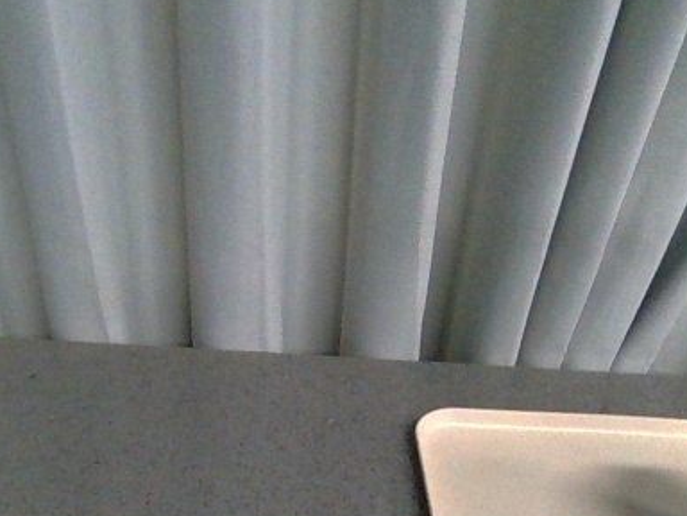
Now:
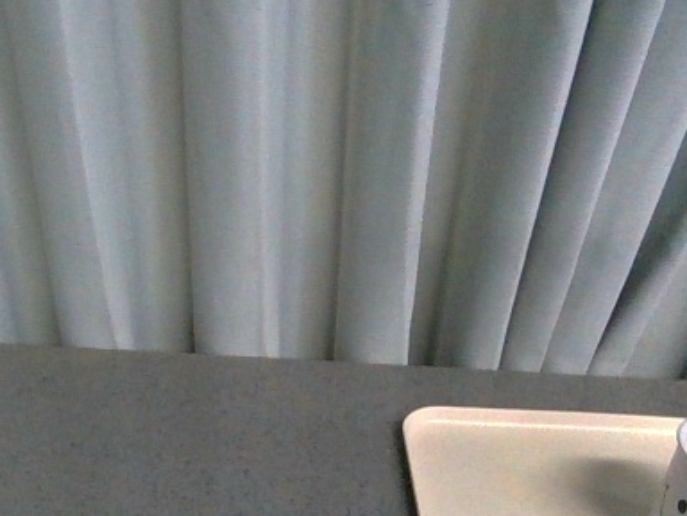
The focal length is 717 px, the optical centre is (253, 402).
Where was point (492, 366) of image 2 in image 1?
[510, 361]
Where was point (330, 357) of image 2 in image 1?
[336, 350]
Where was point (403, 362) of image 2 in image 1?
[414, 357]
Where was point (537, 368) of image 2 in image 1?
[558, 364]
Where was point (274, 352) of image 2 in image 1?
[277, 344]
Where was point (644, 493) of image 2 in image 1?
[680, 507]
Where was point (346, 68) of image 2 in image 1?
[356, 42]
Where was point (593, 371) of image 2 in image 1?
[617, 368]
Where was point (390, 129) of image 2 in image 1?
[404, 109]
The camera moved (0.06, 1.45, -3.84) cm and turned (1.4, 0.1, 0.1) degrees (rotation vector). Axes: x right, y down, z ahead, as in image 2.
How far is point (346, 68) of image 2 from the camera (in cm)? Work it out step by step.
Match in image 1: (356, 42)
Lens distortion: small
Without the rotation = (356, 42) rotated by (-1.4, -0.1, -0.1) degrees = (353, 64)
Disparity in x = 353 - 346 = 7 px, too small to triangulate
Estimated depth: about 54.6 cm
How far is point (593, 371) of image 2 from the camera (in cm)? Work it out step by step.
Match in image 1: (617, 368)
Lens distortion: small
Without the rotation = (617, 368) rotated by (-1.4, -0.1, -0.1) degrees = (615, 385)
Disparity in x = 615 - 593 = 22 px
Pixels from centre = 615 - 253 = 362 px
Depth = (focal length * move right - pixels from centre * move ahead) / disparity = (717 * 0.06 - 362 * (-3.84)) / 22 = (43.02 - (-1390.08)) / 22 = 1433.1 / 22 = 65.1 cm
